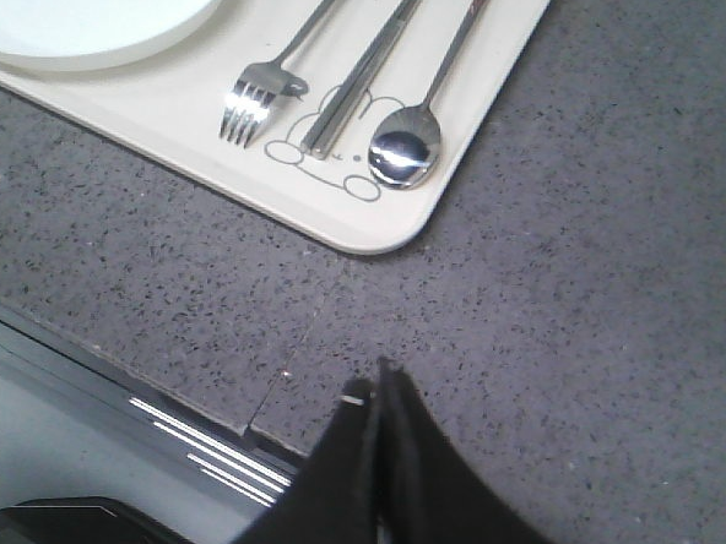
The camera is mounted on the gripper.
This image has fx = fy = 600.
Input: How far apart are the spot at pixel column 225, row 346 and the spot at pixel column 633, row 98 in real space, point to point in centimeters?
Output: Around 27.4 cm.
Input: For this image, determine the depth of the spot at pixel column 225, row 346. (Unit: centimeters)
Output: Around 27.2 cm.
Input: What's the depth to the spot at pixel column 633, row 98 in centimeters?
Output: Around 35.7 cm.
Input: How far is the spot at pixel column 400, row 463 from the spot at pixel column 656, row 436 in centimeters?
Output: Around 22.4 cm.
